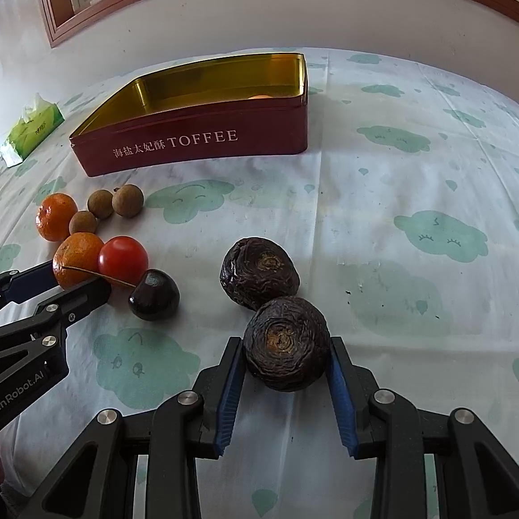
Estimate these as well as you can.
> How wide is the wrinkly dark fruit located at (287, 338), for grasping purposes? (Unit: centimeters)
about 3.4 cm
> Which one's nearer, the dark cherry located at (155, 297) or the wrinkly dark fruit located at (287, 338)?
the wrinkly dark fruit
